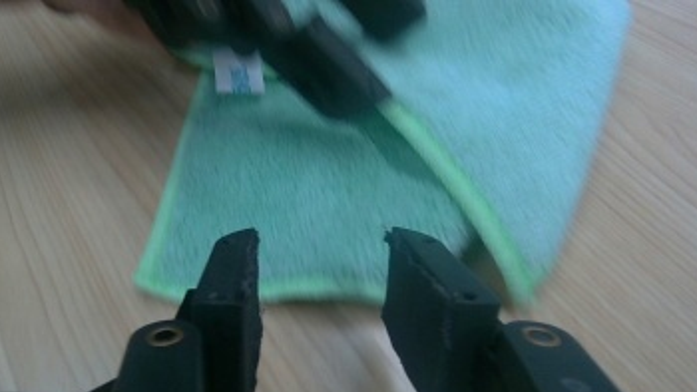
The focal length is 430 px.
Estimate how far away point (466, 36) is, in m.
0.174
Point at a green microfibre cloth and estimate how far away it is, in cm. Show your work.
Location: (461, 68)
Edge pixels: (177, 147), (591, 152)
Size in pixels = sqrt((591 - 177)**2 + (152 - 147)**2) = 414 px
Actual size ~ 15.6 cm
Depth = focal length * actual size / size in pixels = 430 * 15.6 / 414 = 16.2 cm
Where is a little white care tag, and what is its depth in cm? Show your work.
Location: (237, 70)
Edge pixels: (216, 71), (261, 71)
Size in pixels = 261 - 216 = 45 px
Actual size ~ 1.6 cm
Depth = focal length * actual size / size in pixels = 430 * 1.6 / 45 = 15.3 cm
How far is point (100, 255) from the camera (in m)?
0.164
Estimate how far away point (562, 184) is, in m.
0.144
